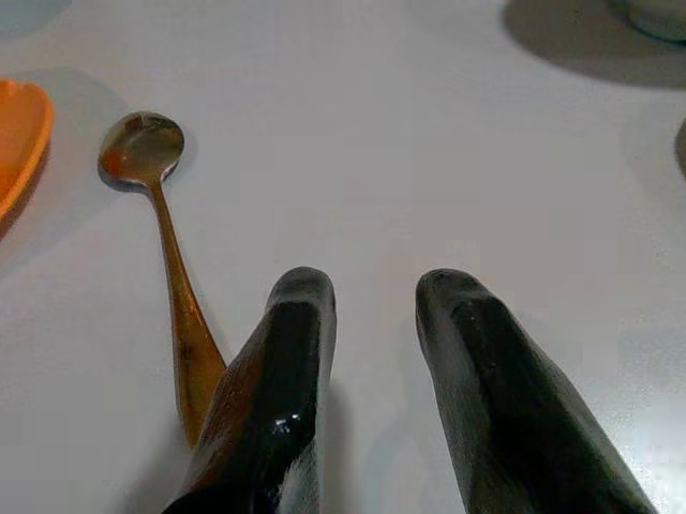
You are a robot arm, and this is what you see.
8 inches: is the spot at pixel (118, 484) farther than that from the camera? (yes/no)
no
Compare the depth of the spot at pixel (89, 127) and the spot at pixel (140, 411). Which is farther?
the spot at pixel (89, 127)
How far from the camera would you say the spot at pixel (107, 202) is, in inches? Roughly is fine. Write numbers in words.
eight inches
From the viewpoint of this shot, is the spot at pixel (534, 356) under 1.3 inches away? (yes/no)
no
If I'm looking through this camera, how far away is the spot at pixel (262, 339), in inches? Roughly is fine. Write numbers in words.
three inches
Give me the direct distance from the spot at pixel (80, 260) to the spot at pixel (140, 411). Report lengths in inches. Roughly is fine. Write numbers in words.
three inches
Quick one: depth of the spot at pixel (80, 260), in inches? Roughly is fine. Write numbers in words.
seven inches
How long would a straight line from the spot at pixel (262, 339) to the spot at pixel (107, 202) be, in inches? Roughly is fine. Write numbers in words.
six inches
